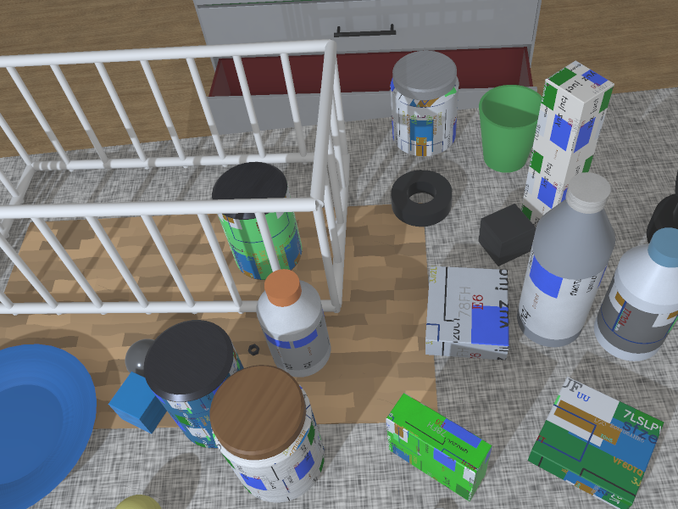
How far off is the box at 468,313 from whoever took this picture in centimetres?
63.2 centimetres

Work out which of the block at 506,234 and the point at 659,248 is closer to the camera.
The point at 659,248

The point at 586,70 or the point at 618,32, which one's closer?
The point at 586,70

distance from the box at 468,313 to the block at 506,234 in centimetres?
9.6 centimetres

